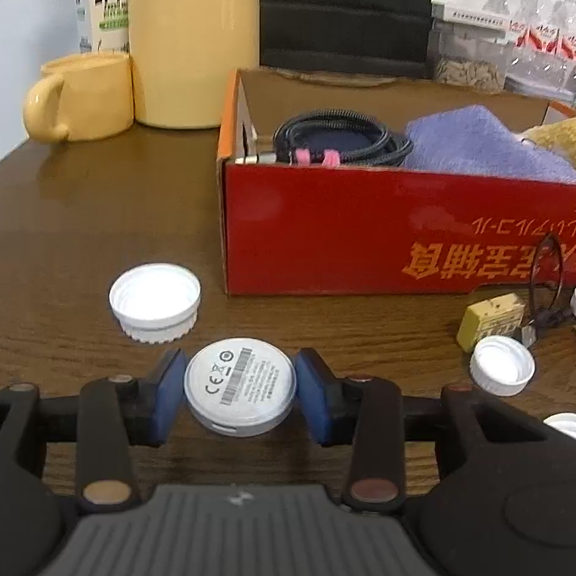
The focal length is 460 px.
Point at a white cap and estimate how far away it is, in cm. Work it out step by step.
Location: (154, 300)
Opposite edges: (110, 303), (198, 303)
Size in pixels = 198 - 110 = 88 px
Real size ≈ 4.0 cm
Depth = focal length × real size / size in pixels = 460 × 4.0 / 88 = 20.9 cm
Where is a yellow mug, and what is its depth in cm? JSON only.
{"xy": [80, 96], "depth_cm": 40.8}
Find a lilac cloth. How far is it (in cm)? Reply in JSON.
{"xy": [466, 140], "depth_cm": 28.2}
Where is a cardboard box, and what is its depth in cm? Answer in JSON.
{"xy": [297, 228], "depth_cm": 20.1}
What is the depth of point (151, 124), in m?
0.456
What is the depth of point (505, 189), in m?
0.186
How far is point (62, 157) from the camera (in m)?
0.397
